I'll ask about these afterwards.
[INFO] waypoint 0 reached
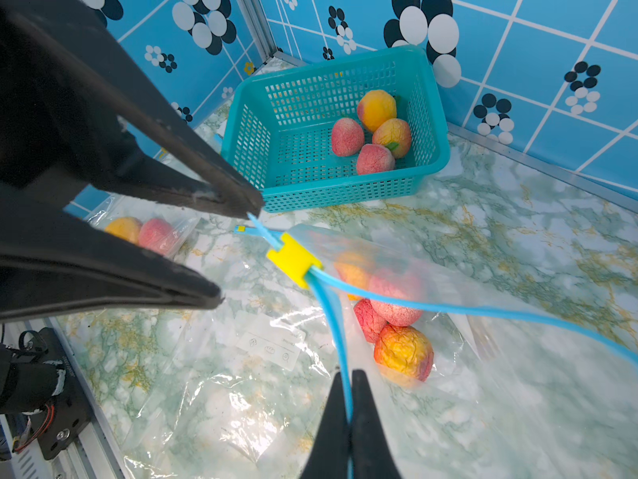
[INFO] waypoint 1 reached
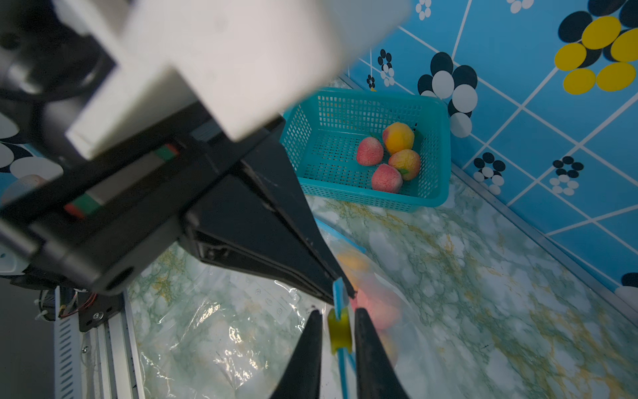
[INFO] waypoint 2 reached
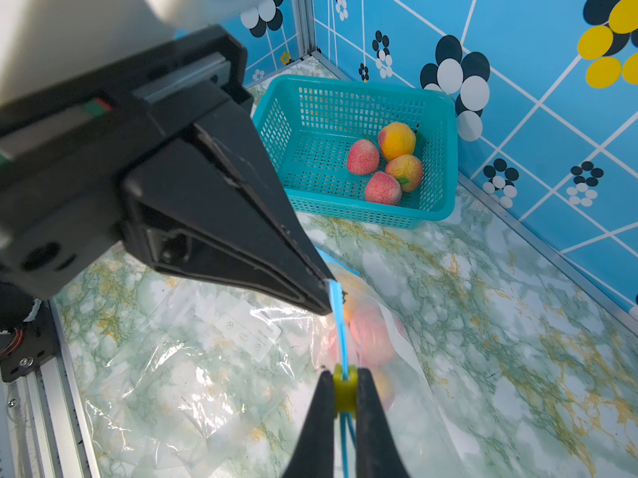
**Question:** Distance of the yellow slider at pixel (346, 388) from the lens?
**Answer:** 89 millimetres

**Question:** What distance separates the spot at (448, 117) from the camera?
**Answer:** 457 millimetres

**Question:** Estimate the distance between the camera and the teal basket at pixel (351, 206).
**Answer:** 401 millimetres

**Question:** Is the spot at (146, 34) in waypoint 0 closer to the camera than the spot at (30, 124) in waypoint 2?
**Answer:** No

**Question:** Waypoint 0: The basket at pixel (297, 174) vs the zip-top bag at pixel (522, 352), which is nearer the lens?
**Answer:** The zip-top bag

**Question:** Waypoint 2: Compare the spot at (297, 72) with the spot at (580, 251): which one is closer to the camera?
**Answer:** The spot at (580, 251)

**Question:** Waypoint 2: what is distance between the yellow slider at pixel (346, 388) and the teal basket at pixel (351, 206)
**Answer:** 328 millimetres

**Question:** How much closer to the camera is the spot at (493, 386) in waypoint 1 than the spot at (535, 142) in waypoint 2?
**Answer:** 57 millimetres

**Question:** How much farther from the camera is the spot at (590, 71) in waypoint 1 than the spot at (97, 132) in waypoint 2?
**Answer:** 217 millimetres

